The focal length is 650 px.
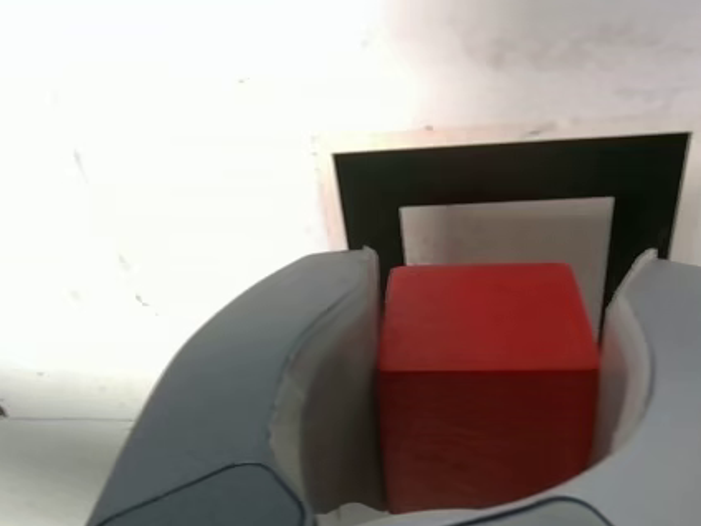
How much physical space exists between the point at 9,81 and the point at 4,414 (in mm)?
153

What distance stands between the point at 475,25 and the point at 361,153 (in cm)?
4.5

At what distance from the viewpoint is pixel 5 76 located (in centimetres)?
19.1

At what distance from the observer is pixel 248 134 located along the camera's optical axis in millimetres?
189

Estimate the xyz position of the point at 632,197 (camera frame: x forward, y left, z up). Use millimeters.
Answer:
(181, -80, 18)

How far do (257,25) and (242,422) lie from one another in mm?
124

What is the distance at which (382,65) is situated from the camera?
0.17 meters

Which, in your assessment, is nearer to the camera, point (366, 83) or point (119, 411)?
point (366, 83)

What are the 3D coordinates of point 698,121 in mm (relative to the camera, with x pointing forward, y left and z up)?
(168, -91, 37)

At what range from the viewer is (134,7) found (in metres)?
0.17

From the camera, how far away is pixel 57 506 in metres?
0.31

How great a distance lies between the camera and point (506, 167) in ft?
0.60

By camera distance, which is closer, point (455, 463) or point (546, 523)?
point (546, 523)

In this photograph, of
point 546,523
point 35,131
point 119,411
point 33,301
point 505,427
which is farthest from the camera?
point 119,411

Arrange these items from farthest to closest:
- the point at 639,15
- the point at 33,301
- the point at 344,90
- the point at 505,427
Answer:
the point at 33,301
the point at 344,90
the point at 639,15
the point at 505,427

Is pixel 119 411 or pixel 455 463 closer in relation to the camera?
pixel 455 463

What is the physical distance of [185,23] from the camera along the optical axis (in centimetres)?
17.5

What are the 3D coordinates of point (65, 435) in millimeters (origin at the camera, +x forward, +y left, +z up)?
(278, 124, -75)

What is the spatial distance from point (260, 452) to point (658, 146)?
14.6cm

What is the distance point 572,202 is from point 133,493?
0.15 m

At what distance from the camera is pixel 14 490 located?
1.007 feet

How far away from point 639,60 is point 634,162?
0.03 metres

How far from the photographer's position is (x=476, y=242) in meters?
0.20
